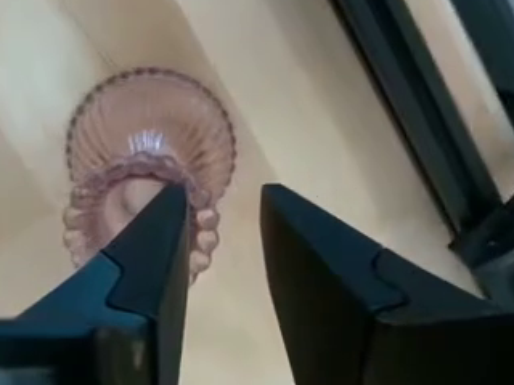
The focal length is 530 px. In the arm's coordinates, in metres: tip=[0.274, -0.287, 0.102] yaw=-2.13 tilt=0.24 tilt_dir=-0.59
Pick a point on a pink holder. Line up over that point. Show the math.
Pink holder: pixel (151, 143)
Spot straight below the gripper: (211, 137)
Offset right in the image ≈ -0.024 m
Offset up in the image ≈ -0.002 m
Image right, in the arm's axes = (cos(yaw), sin(yaw)) = (cos(-2.13), sin(-2.13)) = (-0.531, -0.848)
Image up, in the arm's axes = (-sin(yaw), cos(yaw)) = (0.848, -0.531)
Move = offset right × image right + offset up × image up = -0.024 × (-0.531, -0.848) + (-0.002) × (0.848, -0.531) = (0.011, 0.021) m
New position = tip + move = (0.274, -0.287) + (0.011, 0.021) = (0.285, -0.266) m
Length of the move = √(0.011² + 0.021²) = 0.024 m
Lined up already (within 0.02 m)? 0.024 ≥ 0.02, so no
